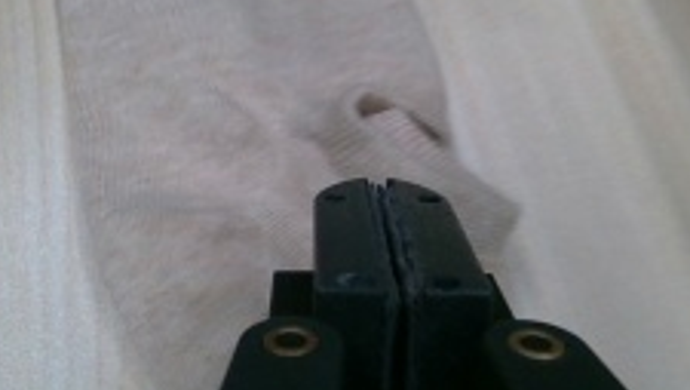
the spot at (200,357) depth: 5.1 inches.
lens-to-spot at (645,366) distance: 5.5 inches.
the spot at (191,62) depth (from camera): 6.1 inches.
direct distance the spot at (645,366)–the spot at (391,330): 3.3 inches.
line length the spot at (200,357) to the spot at (541,213): 3.1 inches.
